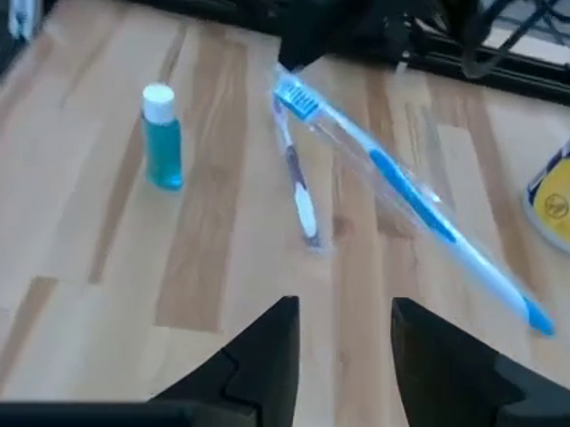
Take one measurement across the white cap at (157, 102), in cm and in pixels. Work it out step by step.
Real size: about 2.8 cm
Endpoints: (157, 84), (159, 123)
Size in pixels = sqrt((159 - 157)^2 + (123 - 84)^2) = 39 px
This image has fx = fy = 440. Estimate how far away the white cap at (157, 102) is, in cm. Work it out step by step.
Depth = focal length * real size / size in pixels = 440 * 2.8 / 39 = 31.6 cm
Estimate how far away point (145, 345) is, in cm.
30.2
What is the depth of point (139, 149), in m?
0.401
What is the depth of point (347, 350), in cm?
33.4
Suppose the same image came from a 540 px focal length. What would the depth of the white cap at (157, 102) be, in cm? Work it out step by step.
Depth = focal length * real size / size in pixels = 540 * 2.8 / 39 = 38.8 cm
